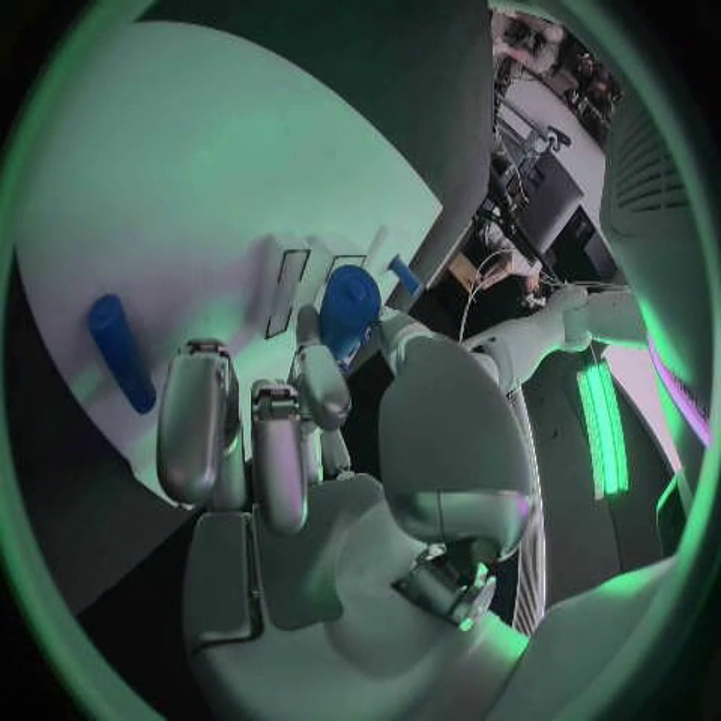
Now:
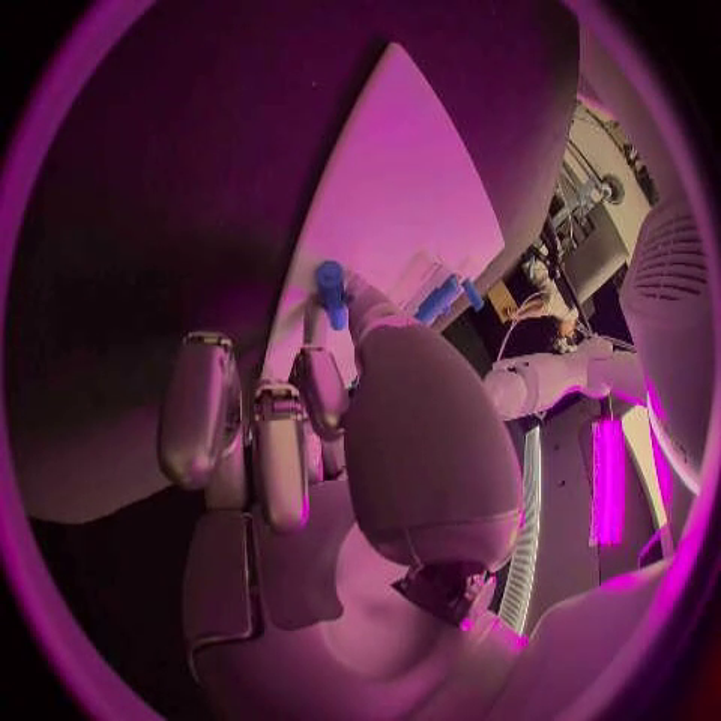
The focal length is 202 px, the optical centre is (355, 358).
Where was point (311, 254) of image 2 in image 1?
[68, 333]
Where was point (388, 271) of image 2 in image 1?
[217, 291]
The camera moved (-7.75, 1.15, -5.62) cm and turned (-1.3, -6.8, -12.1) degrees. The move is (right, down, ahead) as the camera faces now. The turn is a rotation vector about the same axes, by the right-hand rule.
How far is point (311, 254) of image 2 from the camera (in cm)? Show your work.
Same point in image 1: (68, 333)
Lens distortion: too large to triangulate
Depth by eye ~ 9.5 cm
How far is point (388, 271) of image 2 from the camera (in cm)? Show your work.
Same point in image 1: (217, 291)
Lens distortion: too large to triangulate
Depth by eye ~ 15.0 cm
